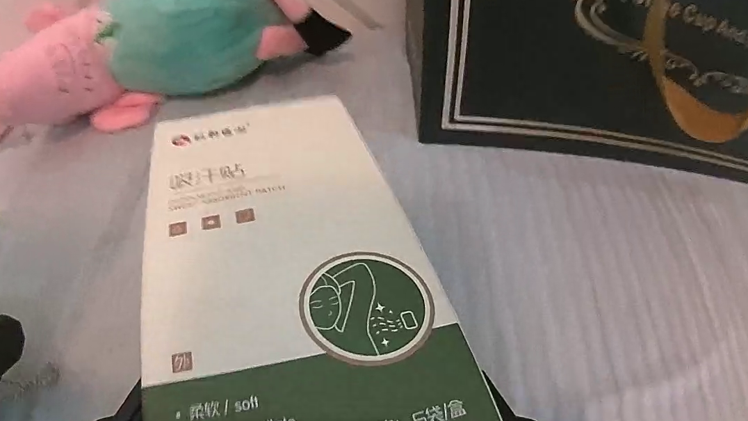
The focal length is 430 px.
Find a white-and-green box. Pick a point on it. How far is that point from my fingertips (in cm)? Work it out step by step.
Where the fingertips would meet: at (318, 380), depth: about 12.9 cm
White-and-green box: at (296, 312), depth: about 10.0 cm
Ahead = object depth - fingertip depth = 10.0 - 12.9 = -2.9 cm
Right of the fingertips: about -0.5 cm
Down from the fingertips: about -2.5 cm
Straight-line distance = sqrt(ahead^2 + right^2 + down^2) = sqrt((-2.9)^2 + (-0.5)^2 + (-2.5)^2) = 3.9 cm
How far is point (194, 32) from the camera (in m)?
0.213
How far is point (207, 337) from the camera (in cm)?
9.7
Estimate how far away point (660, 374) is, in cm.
12.7
